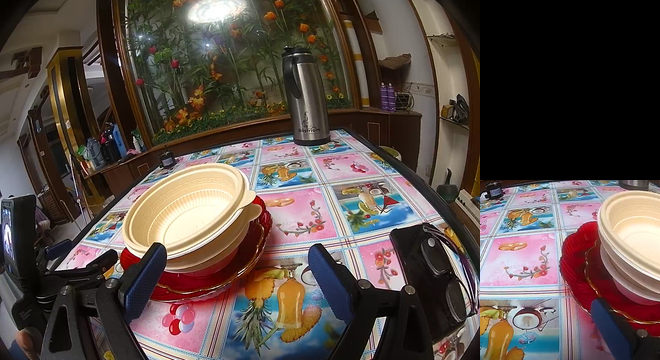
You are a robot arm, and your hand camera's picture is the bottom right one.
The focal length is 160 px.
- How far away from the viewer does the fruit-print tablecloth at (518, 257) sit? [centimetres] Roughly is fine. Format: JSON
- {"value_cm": 26}
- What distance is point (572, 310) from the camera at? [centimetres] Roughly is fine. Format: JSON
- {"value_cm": 19}
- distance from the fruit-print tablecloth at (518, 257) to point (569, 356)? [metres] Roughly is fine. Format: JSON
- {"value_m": 0.18}
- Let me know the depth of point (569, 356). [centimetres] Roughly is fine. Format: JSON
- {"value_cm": 15}
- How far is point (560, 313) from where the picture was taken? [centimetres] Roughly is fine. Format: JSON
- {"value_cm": 19}
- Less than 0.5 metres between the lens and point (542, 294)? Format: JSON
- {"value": true}
